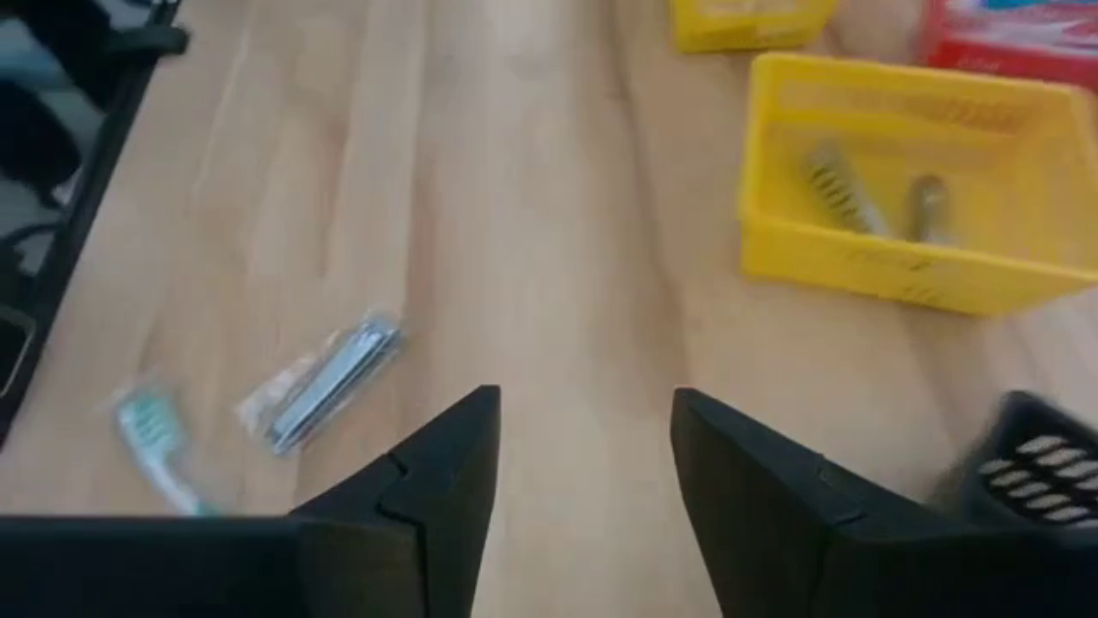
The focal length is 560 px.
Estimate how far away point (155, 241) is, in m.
0.32
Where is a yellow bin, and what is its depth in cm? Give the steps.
Position in the image: (992, 134)
Endpoints: (910, 301), (936, 71)
Size in the image = sqrt((936 - 910)^2 + (301 - 71)^2) = 231 px
Actual size: about 11.5 cm
Distance from the camera = focal length * actual size / size in the image = 560 * 11.5 / 231 = 27.9 cm
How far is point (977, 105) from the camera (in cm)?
27.5
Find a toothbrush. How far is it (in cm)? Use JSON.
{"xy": [150, 426], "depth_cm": 26.4}
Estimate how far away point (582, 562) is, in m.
0.23
